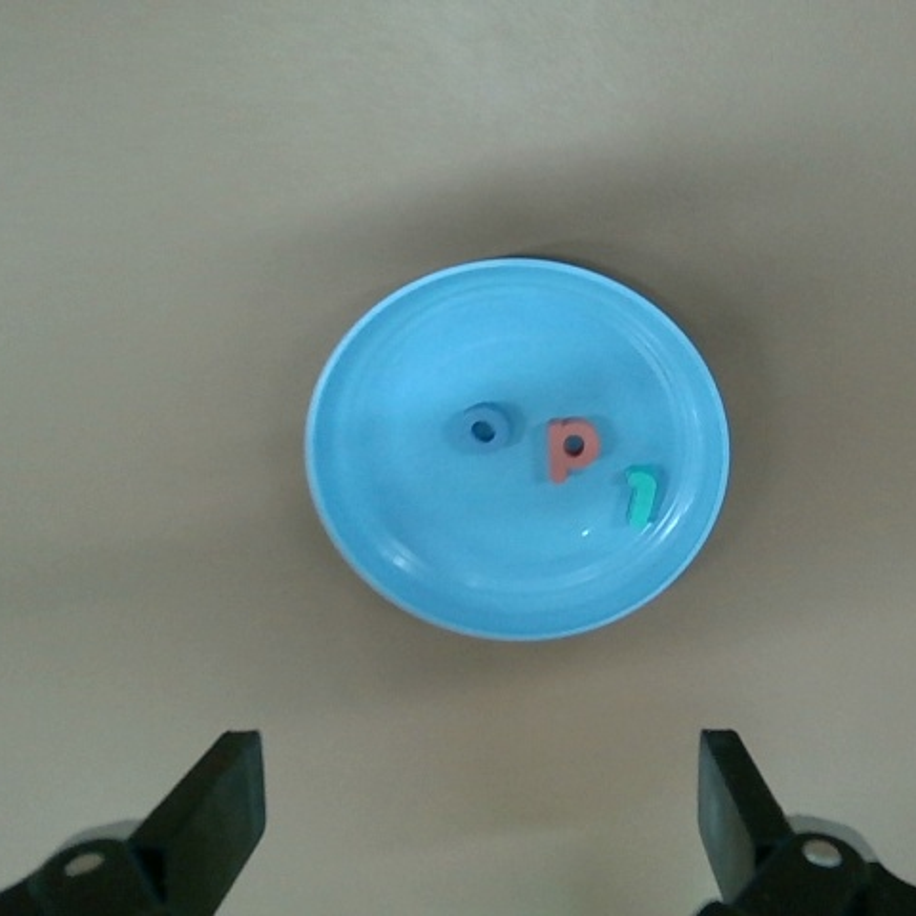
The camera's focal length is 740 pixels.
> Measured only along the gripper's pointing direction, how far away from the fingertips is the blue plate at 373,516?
20.8 cm
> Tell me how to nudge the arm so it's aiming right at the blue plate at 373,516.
Left: 6.9 cm / up: 1.9 cm
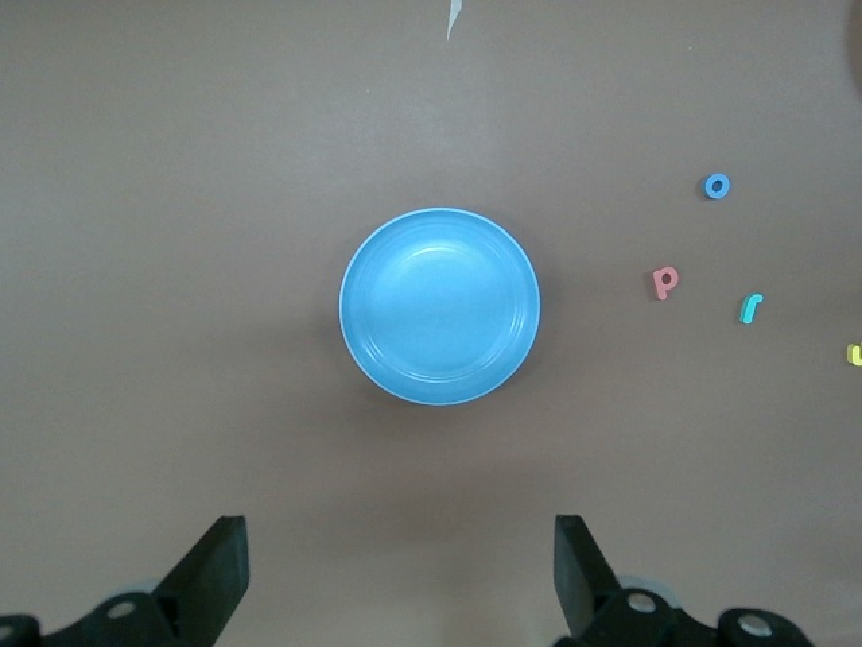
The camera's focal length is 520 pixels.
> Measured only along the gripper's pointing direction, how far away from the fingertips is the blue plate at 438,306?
37.2 cm
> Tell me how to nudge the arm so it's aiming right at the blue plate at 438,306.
Right: 1.3 cm / up: 5.3 cm
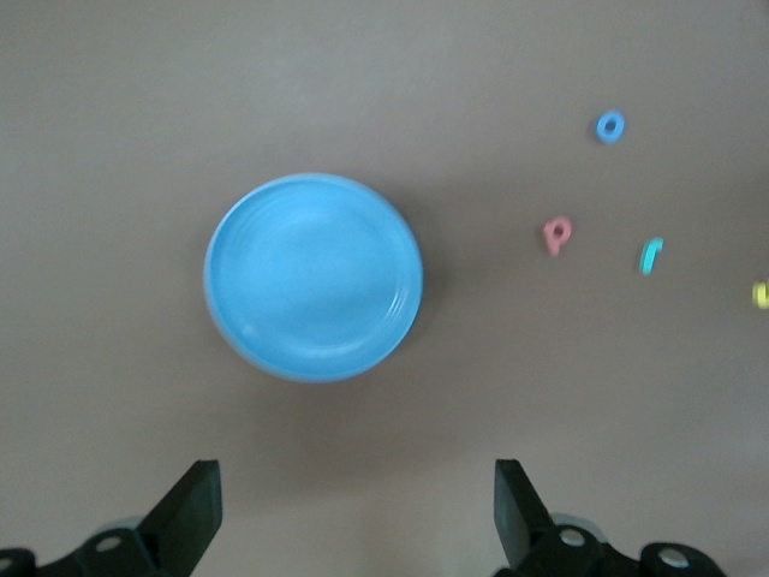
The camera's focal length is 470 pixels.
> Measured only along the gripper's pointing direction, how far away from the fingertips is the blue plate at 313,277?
28.8 cm
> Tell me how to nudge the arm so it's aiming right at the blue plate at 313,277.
Left: 6.2 cm / up: 5.3 cm
